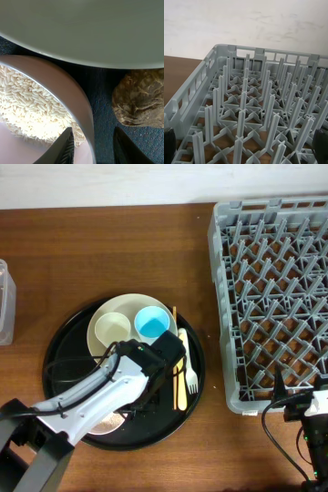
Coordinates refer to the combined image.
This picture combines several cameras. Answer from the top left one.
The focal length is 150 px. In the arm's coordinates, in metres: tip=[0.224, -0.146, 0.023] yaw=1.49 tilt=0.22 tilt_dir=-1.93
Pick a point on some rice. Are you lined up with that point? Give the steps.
Rice: pixel (26, 105)
Spot straight below the gripper: (101, 108)
Error right in the image ≈ -0.051 m
Error up in the image ≈ 0.011 m
Image right, in the arm's axes = (cos(yaw), sin(yaw)) = (cos(1.49), sin(1.49)) = (0.081, 0.997)
Image up, in the arm's axes = (-sin(yaw), cos(yaw)) = (-0.997, 0.081)
Move = error right × image right + error up × image up = -0.051 × (0.081, 0.997) + 0.011 × (-0.997, 0.081) = (-0.015, -0.050) m
New position = tip + move = (0.224, -0.146) + (-0.015, -0.050) = (0.209, -0.196) m
Length of the move = √((-0.015)² + (-0.050)²) = 0.052 m
Lined up (within 0.02 m)? 0.052 ≥ 0.02, so no
